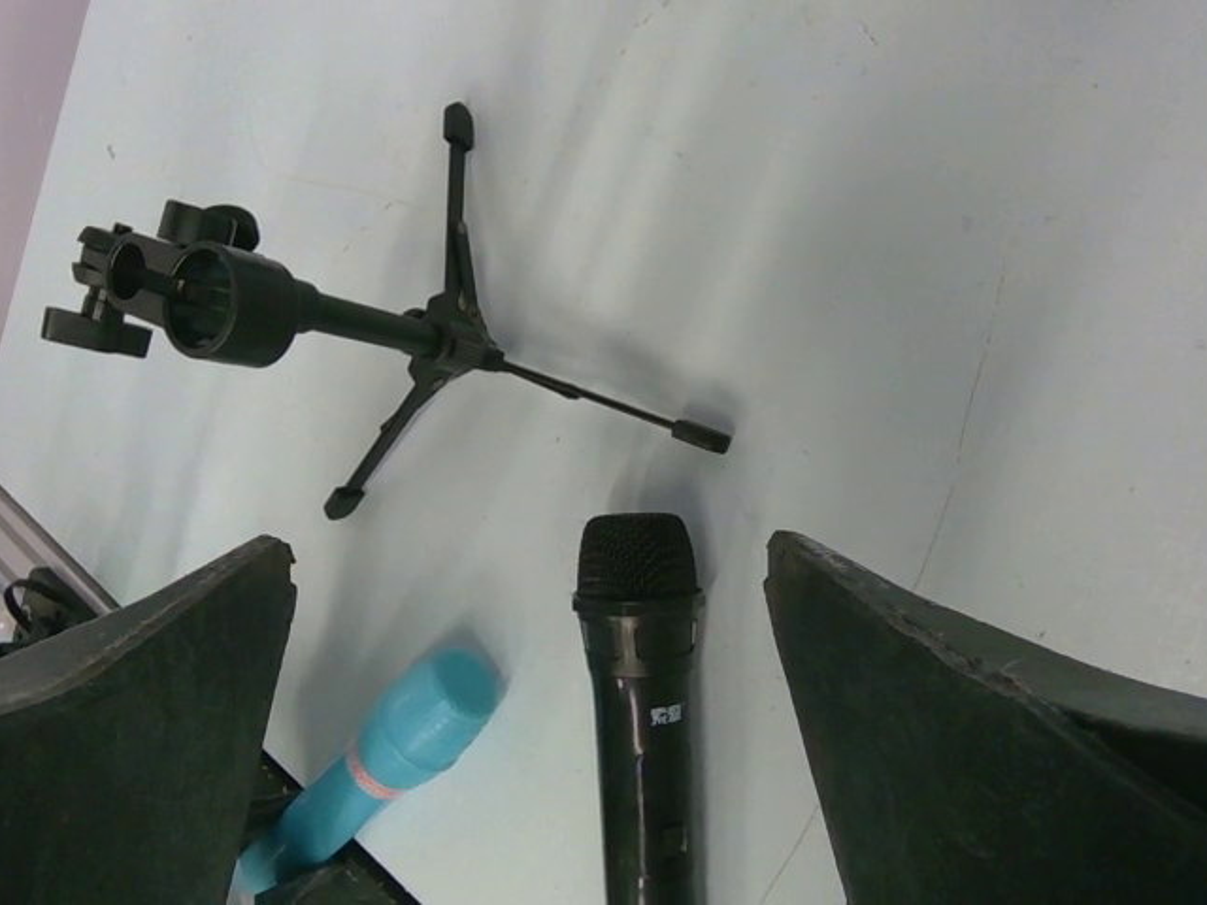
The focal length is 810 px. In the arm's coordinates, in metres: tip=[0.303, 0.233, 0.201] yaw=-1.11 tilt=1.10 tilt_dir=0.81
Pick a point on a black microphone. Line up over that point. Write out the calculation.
Black microphone: pixel (638, 594)
Spot straight below the gripper: (803, 547)
Error right in the image ~ -0.047 m
Error up in the image ~ -0.017 m
Image right, in the arm's axes = (cos(yaw), sin(yaw)) = (cos(-1.11), sin(-1.11)) = (0.445, -0.896)
Image up, in the arm's axes = (-sin(yaw), cos(yaw)) = (0.896, 0.445)
Move = error right * image right + error up * image up = -0.047 * (0.445, -0.896) + (-0.017) * (0.896, 0.445) = (-0.036, 0.035) m
New position = tip + move = (0.303, 0.233) + (-0.036, 0.035) = (0.267, 0.268) m
Distance to move = sqrt((-0.036)**2 + 0.035**2) = 0.050 m
Lined up already (within 0.02 m)? 0.050 >= 0.02, so no
